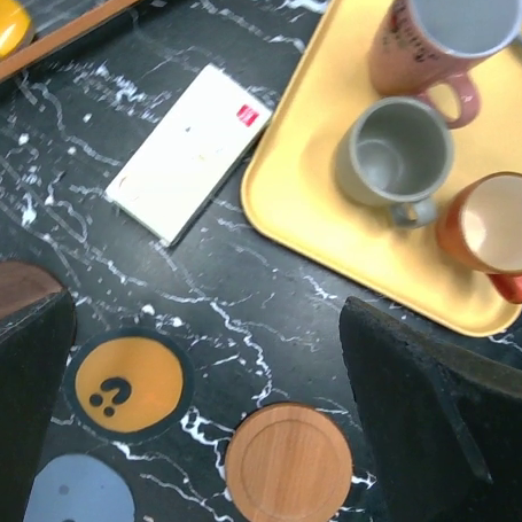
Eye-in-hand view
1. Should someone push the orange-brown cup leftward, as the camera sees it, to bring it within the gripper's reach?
yes
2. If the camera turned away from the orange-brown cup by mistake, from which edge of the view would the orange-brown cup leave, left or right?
right
